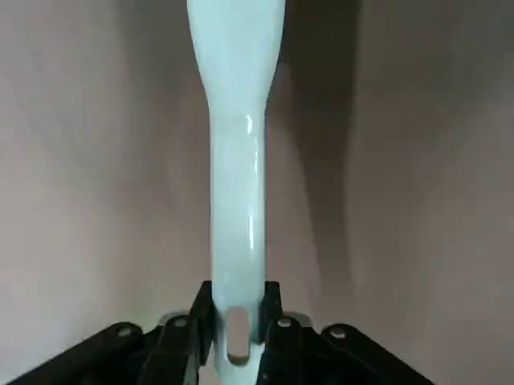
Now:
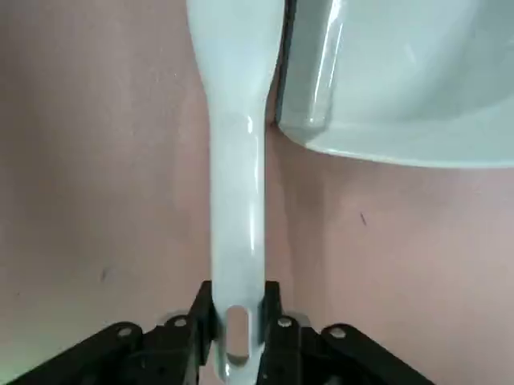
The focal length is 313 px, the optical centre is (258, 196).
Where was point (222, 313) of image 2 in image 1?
moved
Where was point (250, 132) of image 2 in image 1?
moved
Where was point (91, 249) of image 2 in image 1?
hidden
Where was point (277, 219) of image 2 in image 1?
[456, 182]
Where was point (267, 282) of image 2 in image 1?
on the gripper
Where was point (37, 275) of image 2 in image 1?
[198, 252]
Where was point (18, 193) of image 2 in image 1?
[188, 174]
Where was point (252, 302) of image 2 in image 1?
moved
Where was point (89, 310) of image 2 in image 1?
hidden
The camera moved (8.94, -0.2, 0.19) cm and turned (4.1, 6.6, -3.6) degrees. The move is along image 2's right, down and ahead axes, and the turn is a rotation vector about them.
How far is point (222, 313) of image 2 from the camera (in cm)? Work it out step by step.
Match in image 1: it moved, so can't triangulate
Depth by eye ~ 12.9 cm
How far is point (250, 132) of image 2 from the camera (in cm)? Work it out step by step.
Match in image 1: it moved, so can't triangulate
Depth by eye ~ 12.4 cm
